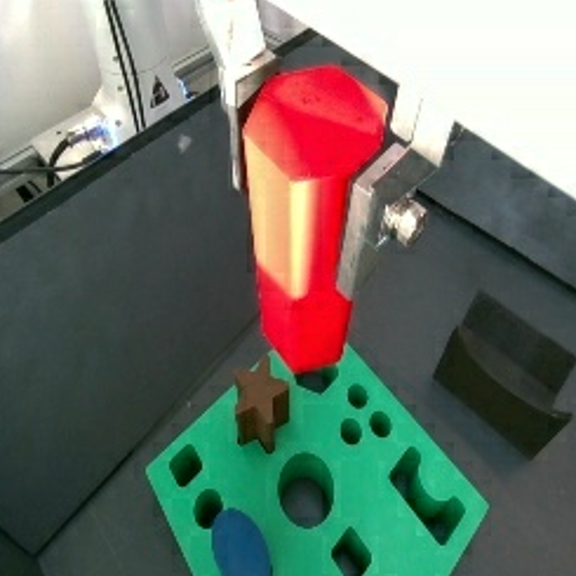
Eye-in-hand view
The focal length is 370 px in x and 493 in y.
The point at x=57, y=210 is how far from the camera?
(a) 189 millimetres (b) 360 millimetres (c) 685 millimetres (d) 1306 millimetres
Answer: b
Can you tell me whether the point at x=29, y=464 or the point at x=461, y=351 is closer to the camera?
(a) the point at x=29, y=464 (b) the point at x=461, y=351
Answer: a
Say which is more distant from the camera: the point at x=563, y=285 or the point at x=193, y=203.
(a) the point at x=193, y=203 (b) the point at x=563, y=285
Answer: b
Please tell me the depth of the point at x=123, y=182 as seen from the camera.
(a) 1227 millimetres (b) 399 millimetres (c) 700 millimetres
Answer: b
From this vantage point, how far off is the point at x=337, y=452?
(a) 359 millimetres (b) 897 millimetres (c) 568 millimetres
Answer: a
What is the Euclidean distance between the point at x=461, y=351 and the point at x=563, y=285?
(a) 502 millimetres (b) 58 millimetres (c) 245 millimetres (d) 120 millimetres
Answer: c
